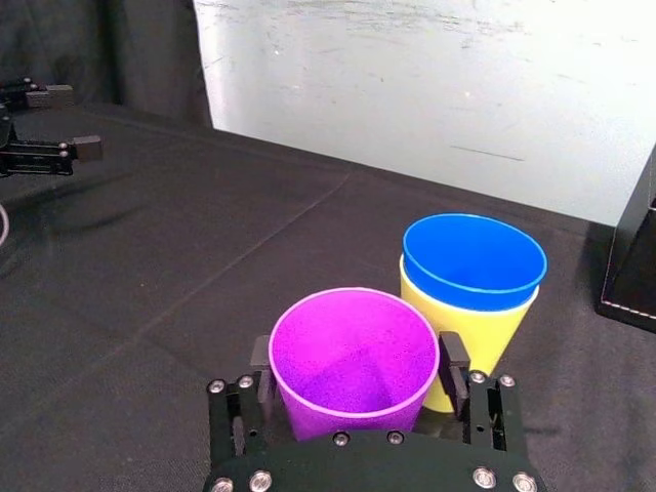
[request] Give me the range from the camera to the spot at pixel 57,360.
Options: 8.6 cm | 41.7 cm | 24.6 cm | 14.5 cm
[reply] 24.6 cm
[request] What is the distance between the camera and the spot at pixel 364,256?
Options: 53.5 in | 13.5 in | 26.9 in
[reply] 13.5 in
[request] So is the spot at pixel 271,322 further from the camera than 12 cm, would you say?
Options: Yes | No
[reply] Yes
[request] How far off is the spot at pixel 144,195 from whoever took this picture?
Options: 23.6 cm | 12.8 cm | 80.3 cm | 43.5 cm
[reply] 43.5 cm
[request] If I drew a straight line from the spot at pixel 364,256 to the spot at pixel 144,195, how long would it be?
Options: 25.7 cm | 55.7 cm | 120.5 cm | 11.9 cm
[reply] 25.7 cm
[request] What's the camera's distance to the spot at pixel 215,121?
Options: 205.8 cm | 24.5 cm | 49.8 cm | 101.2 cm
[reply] 101.2 cm
